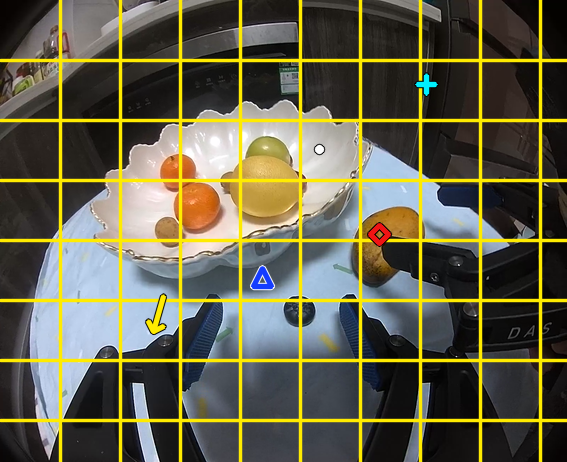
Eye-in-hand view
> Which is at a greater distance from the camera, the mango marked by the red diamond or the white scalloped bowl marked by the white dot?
The white scalloped bowl
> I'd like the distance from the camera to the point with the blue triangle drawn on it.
170mm
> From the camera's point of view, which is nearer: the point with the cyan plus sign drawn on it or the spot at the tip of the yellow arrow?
The spot at the tip of the yellow arrow
